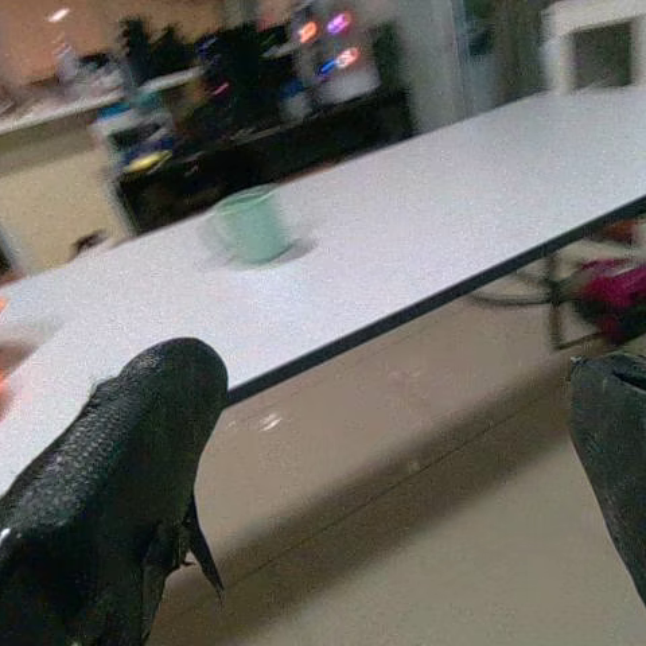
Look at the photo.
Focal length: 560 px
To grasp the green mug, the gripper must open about 80 mm.
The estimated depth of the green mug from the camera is 661 mm.
